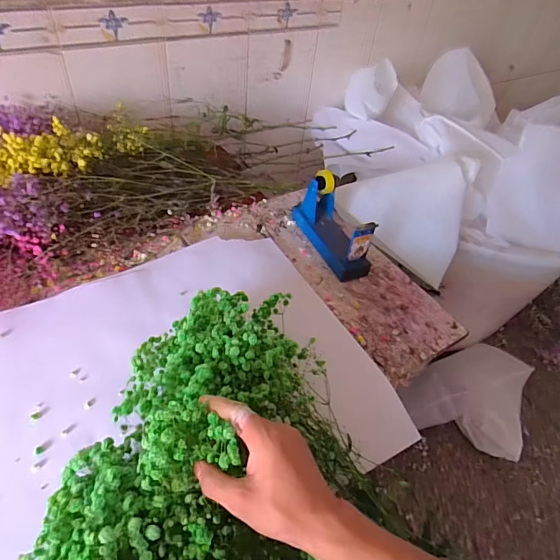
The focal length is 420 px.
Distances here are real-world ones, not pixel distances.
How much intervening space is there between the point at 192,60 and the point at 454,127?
0.649 metres

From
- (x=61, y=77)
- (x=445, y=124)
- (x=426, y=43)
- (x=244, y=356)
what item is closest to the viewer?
(x=244, y=356)

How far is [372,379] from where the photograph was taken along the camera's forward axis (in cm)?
61.0

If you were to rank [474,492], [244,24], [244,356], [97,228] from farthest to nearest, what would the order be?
[474,492]
[244,24]
[97,228]
[244,356]

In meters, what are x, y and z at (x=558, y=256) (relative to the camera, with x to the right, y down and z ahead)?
(0.651, -0.054, 0.971)

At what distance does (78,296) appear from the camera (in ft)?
2.145

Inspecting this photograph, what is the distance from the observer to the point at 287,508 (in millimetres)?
331

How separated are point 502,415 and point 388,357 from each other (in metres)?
0.787

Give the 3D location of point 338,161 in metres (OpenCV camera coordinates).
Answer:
(0.152, -0.309, 1.083)

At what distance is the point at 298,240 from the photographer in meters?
0.843

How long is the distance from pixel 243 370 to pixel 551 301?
1.622m

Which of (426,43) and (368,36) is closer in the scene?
(368,36)

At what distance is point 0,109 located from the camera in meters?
0.762

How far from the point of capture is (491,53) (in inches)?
66.89

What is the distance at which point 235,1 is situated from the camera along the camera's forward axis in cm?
90.5

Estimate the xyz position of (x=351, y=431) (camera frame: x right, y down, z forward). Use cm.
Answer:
(9.7, 20.7, 56.7)

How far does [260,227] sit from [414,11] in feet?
2.779

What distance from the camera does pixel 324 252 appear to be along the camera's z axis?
81.0cm

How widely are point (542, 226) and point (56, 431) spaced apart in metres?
1.098

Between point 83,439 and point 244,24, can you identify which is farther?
point 244,24

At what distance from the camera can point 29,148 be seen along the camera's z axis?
2.113 ft

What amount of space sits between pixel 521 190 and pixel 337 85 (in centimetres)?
58.9

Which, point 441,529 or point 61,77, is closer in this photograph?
point 61,77
